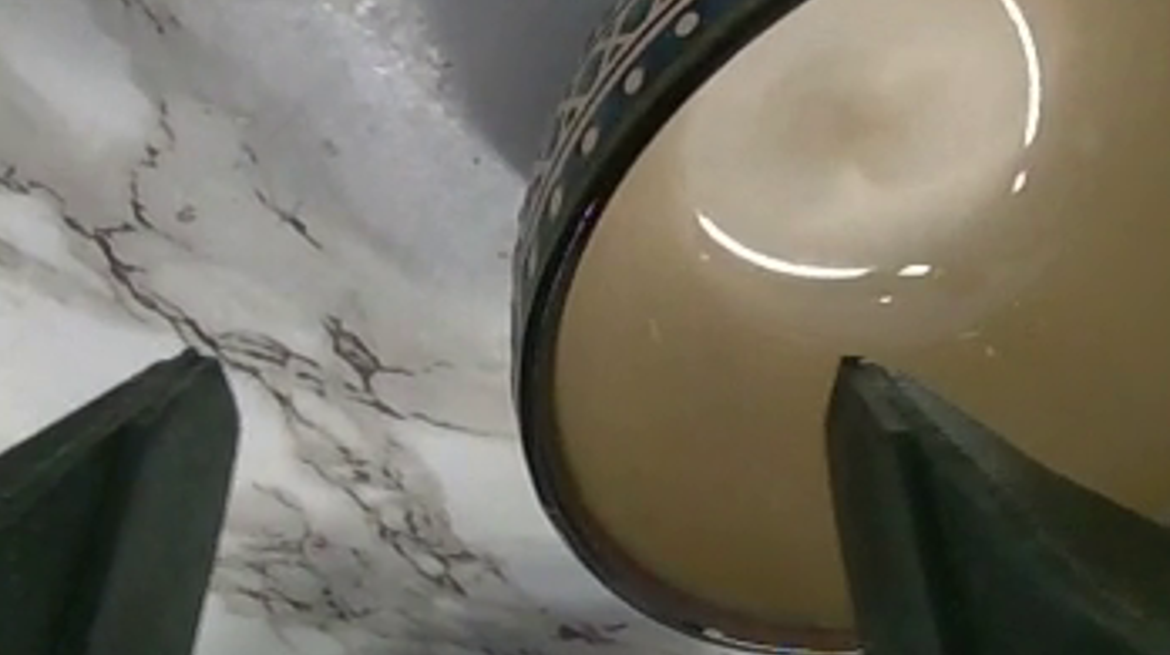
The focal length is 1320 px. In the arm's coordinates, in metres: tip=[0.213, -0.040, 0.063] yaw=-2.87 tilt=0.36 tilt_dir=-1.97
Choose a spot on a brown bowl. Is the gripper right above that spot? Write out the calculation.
Brown bowl: at (1057, 112)
Spot straight below the gripper: (526, 394)
Gap right in the picture ~ 0.085 m
Gap up in the picture ~ 0.007 m
Picture right, in the arm's axes = (cos(yaw), sin(yaw)) = (cos(-2.87), sin(-2.87)) = (-0.963, -0.268)
Picture up, in the arm's axes = (-sin(yaw), cos(yaw)) = (0.268, -0.963)
Move = gap right * picture right + gap up * picture up = 0.085 * (-0.963, -0.268) + 0.007 * (0.268, -0.963) = (-0.080, -0.030) m
Target = tip + move = (0.213, -0.040) + (-0.080, -0.030) = (0.133, -0.070) m
Length of the move = sqrt((-0.080)**2 + (-0.030)**2) = 0.085 m
Lined up (within 0.02 m)? 0.085 >= 0.02, so no
